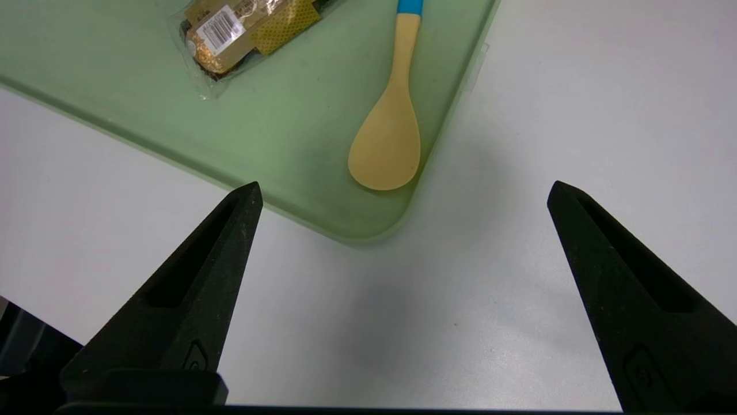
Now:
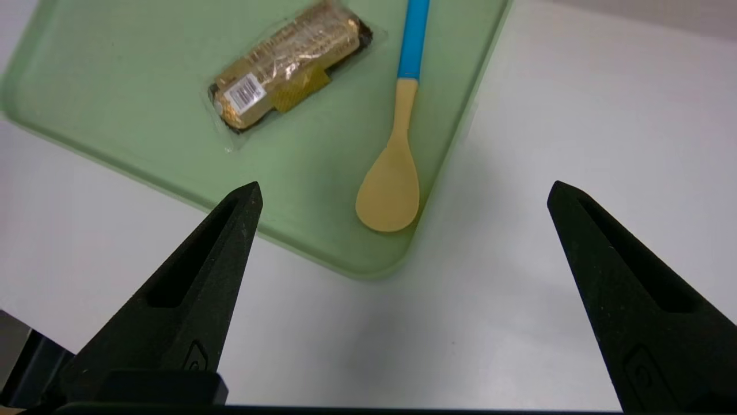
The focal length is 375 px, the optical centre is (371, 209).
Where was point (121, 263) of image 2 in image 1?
[91, 226]
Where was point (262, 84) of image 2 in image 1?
[240, 19]
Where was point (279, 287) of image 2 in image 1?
[264, 253]
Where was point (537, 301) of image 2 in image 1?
[550, 268]
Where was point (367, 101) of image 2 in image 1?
[362, 42]
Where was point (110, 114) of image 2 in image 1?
[71, 59]
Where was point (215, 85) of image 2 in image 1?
[187, 21]
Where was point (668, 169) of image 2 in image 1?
[706, 120]
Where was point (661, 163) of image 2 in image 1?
[698, 113]
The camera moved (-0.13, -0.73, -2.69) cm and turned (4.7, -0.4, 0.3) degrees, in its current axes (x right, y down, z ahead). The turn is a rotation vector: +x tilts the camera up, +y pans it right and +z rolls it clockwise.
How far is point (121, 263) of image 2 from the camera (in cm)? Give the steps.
Match in image 1: (91, 226)
Lens distortion: small
Without the rotation = (91, 226) rotated by (-4.7, 0.4, -0.3) degrees = (93, 258)
Disparity in x = 93 - 121 = -28 px
Pixels from centre = 93 - 371 = -278 px
Depth = (focal length · move right - pixels from centre · move ahead) / disparity = (375 · (-0.13) - (-278) · (-2.69)) / (-28) = (-48.75 - 747.82) / (-28) = -796.57 / (-28) = 28.4 cm
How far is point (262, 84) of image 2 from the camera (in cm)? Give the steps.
Match in image 1: (240, 19)
Lens distortion: small
Without the rotation = (240, 19) rotated by (-4.7, 0.4, -0.3) degrees = (247, 57)
Disparity in y = 57 - 84 = -27 px
Pixels from centre = 57 - 209 = -152 px
Depth = (focal length · move down - pixels from centre · move ahead) / disparity = (375 · (-0.73) - (-152) · (-2.69)) / (-27) = (-273.75 - 408.88) / (-27) = -682.63 / (-27) = 25.3 cm
